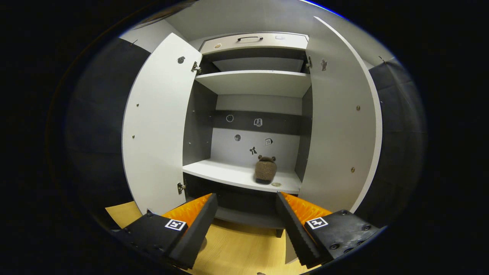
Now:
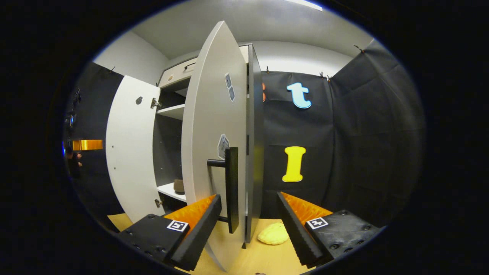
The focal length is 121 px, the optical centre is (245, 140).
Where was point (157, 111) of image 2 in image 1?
[197, 76]
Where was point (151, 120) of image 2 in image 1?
[189, 83]
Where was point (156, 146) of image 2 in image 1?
[188, 116]
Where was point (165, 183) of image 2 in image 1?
[191, 163]
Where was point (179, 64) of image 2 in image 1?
[228, 36]
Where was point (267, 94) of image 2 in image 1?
hidden
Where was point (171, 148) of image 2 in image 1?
[203, 122]
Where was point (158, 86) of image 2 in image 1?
[200, 52]
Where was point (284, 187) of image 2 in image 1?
hidden
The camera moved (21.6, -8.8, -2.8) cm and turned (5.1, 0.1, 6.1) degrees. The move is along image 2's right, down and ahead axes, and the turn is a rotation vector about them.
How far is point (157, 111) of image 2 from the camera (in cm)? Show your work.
Match in image 1: (197, 76)
Lens distortion: too large to triangulate
Depth ~ 50.9 cm
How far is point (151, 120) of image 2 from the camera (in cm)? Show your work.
Match in image 1: (189, 83)
Lens distortion: too large to triangulate
Depth ~ 47.5 cm
